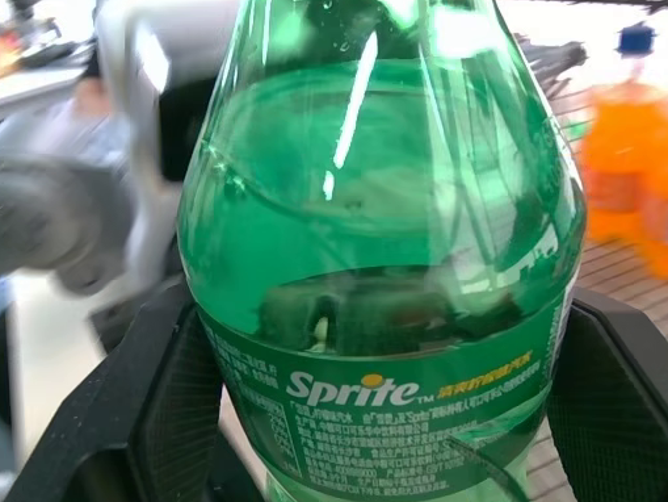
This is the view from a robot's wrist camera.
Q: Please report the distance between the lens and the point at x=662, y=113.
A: 32.7 cm
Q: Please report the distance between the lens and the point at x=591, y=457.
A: 7.2 cm
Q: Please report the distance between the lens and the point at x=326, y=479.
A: 7.3 cm
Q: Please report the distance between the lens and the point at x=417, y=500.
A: 7.4 cm
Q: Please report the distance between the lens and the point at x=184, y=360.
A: 6.9 cm
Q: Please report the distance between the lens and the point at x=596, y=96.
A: 37.3 cm
